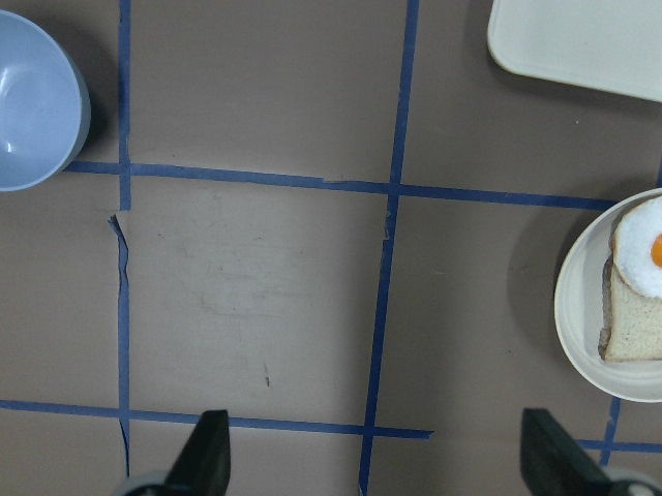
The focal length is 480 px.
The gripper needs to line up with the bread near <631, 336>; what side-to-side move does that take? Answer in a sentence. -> The lateral shift required before the jaws line up with the bread near <631, 336> is 25.8cm right.
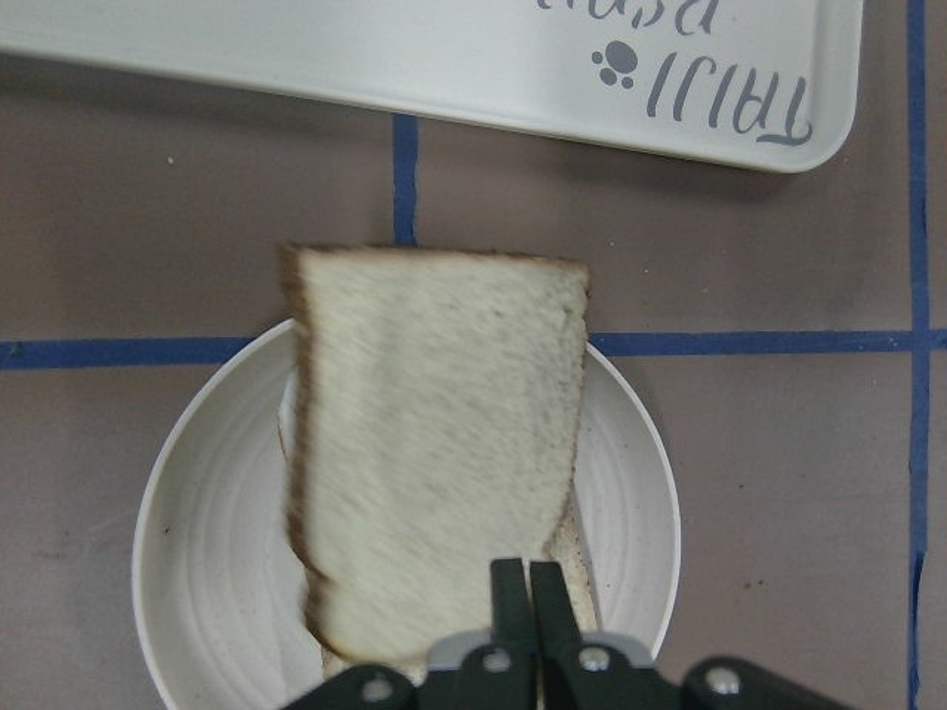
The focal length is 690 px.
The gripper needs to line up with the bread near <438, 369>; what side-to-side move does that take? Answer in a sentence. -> The lateral shift required before the jaws line up with the bread near <438, 369> is 2.4cm left.
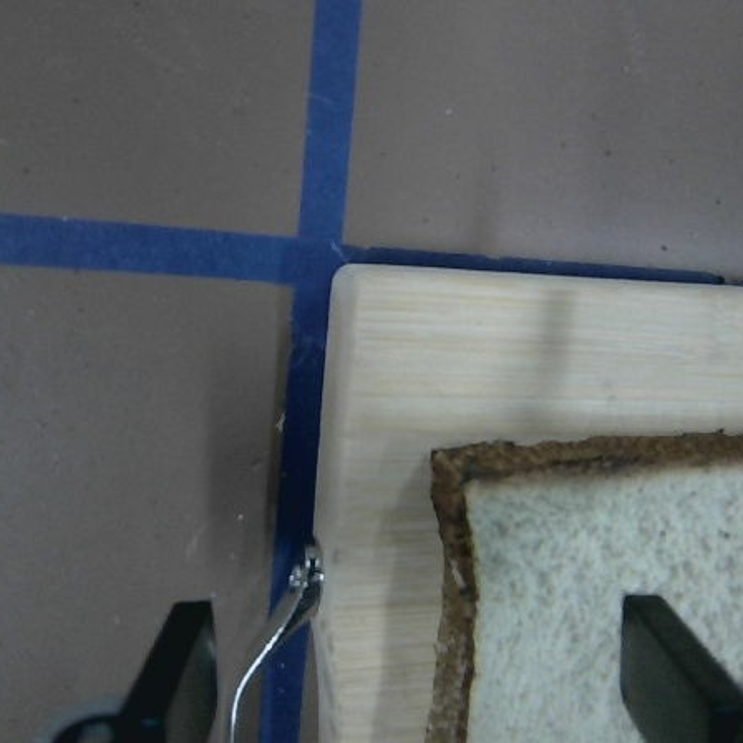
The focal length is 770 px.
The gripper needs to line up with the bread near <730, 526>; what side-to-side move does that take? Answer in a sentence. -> The lateral shift required before the jaws line up with the bread near <730, 526> is 7.2cm right.
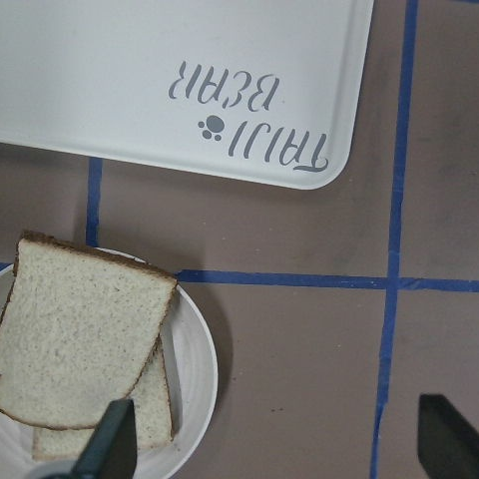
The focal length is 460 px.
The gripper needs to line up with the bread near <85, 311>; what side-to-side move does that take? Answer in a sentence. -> The lateral shift required before the jaws line up with the bread near <85, 311> is 11.7cm left.
